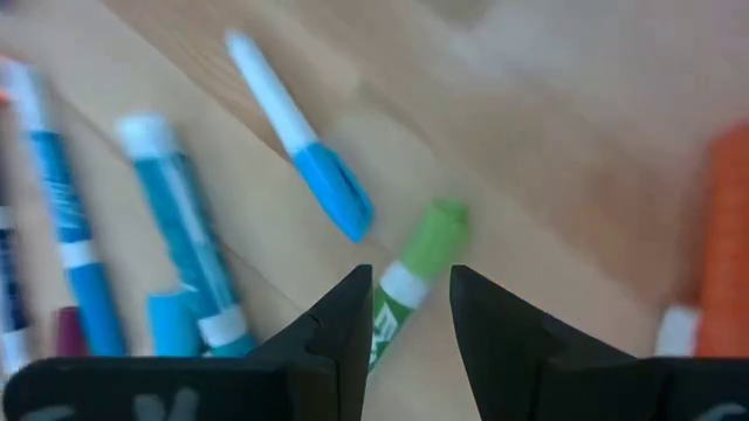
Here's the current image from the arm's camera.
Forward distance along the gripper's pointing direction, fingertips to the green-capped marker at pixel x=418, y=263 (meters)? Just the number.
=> 0.017
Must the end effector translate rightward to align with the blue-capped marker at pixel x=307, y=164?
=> no
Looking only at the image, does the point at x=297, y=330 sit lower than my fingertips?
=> yes
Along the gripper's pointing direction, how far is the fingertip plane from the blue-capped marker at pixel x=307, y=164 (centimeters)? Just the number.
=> 3.3
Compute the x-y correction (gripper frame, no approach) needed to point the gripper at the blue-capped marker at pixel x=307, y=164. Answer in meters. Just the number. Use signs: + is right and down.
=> -0.034, -0.025
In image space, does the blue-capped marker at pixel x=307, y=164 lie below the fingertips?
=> no
